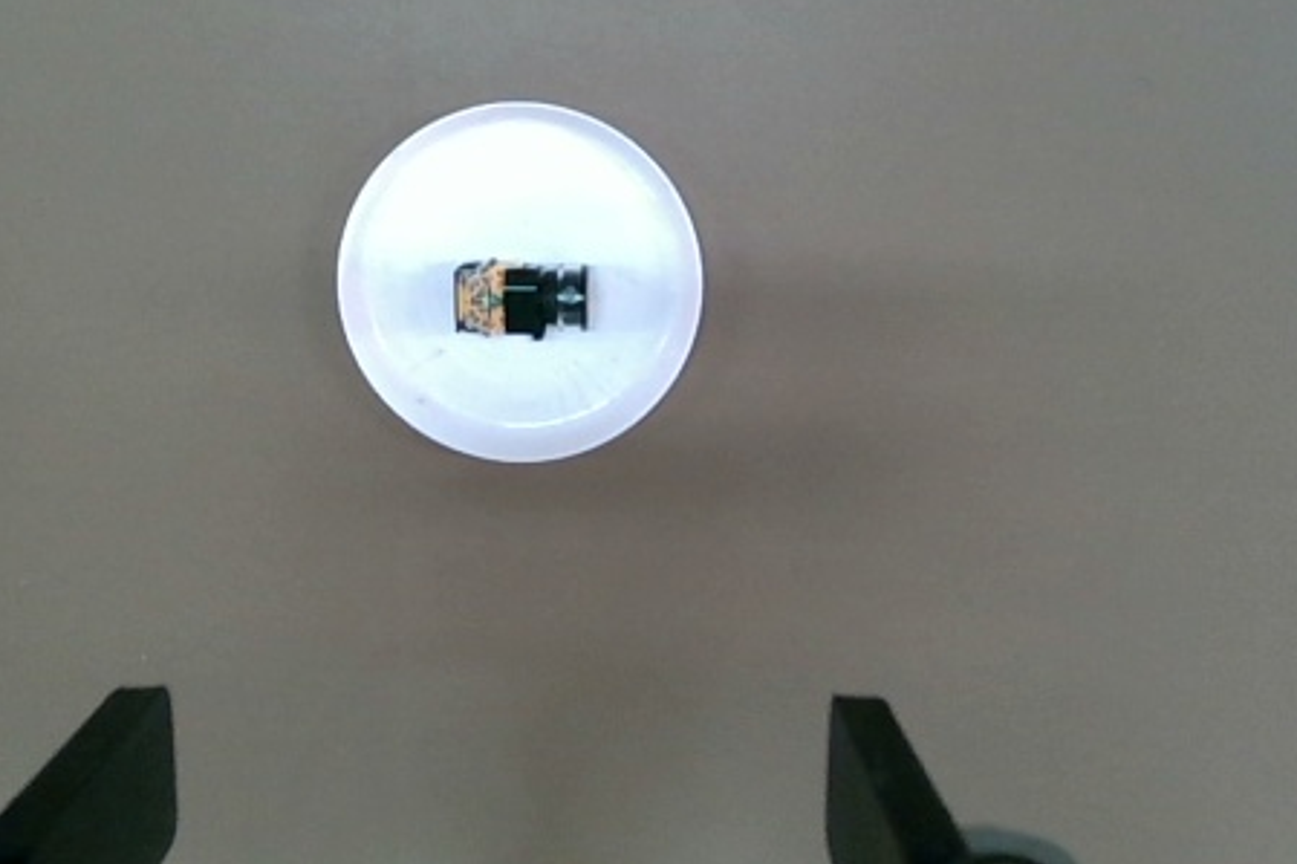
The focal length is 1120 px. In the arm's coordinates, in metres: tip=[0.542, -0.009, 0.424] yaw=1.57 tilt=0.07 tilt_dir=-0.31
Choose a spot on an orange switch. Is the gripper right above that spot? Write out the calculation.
Orange switch: pixel (527, 301)
Going straight down, the gripper lands at: (571, 291)
Error right in the picture ≈ -0.022 m
Error up in the picture ≈ -0.004 m
Picture right, in the arm's axes = (cos(yaw), sin(yaw)) = (cos(1.57), sin(1.57)) = (0.001, 1.000)
Picture up, in the arm's axes = (-sin(yaw), cos(yaw)) = (-1.000, 0.001)
Move = error right × picture right + error up × picture up = -0.022 × (0.001, 1.000) + (-0.004) × (-1.000, 0.001) = (0.004, -0.022) m
Target = tip + move = (0.542, -0.009) + (0.004, -0.022) = (0.546, -0.031) m
Length of the move = √(0.004² + (-0.022)²) = 0.022 m
Lined up (within 0.02 m)? 0.022 ≥ 0.02, so no
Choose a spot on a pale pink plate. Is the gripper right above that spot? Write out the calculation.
Pale pink plate: pixel (414, 379)
Going straight down, the gripper lands at: (571, 291)
Error right in the picture ≈ -0.084 m
Error up in the picture ≈ -0.049 m
Picture right, in the arm's axes = (cos(yaw), sin(yaw)) = (cos(1.57), sin(1.57)) = (0.001, 1.000)
Picture up, in the arm's axes = (-sin(yaw), cos(yaw)) = (-1.000, 0.001)
Move = error right × picture right + error up × picture up = -0.084 × (0.001, 1.000) + (-0.049) × (-1.000, 0.001) = (0.049, -0.084) m
Target = tip + move = (0.542, -0.009) + (0.049, -0.084) = (0.591, -0.093) m
Length of the move = √(0.049² + (-0.084)²) = 0.097 m
Lined up (within 0.02 m)? 0.097 ≥ 0.02, so no
